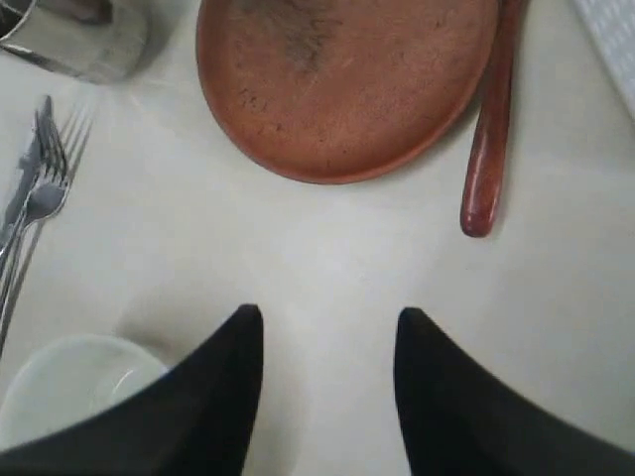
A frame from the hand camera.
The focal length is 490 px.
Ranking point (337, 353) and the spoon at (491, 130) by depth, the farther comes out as point (337, 353).
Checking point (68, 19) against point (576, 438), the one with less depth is point (576, 438).
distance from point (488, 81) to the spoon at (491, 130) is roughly 23 millimeters
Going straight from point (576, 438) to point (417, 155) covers 168 millimeters.
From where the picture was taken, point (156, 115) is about 284 millimeters away.
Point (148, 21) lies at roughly 277 millimeters from the camera.
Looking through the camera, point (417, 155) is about 223 millimeters away.
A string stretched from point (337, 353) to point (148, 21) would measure 210 millimeters.
